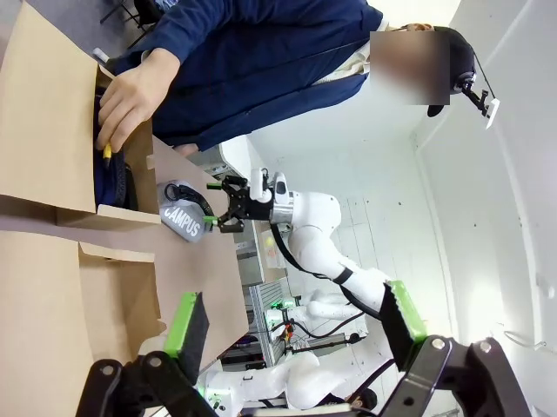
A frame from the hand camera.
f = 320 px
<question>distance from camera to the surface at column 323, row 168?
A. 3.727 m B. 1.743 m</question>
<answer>A.</answer>
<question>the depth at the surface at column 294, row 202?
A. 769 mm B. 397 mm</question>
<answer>A.</answer>
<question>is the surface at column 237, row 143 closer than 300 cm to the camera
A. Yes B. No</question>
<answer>A.</answer>
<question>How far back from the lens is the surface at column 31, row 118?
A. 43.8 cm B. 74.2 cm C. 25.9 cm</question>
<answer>C.</answer>
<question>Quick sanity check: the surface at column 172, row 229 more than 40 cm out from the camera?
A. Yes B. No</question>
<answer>A.</answer>
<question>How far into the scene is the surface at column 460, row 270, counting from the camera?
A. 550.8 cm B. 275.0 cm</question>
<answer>B.</answer>
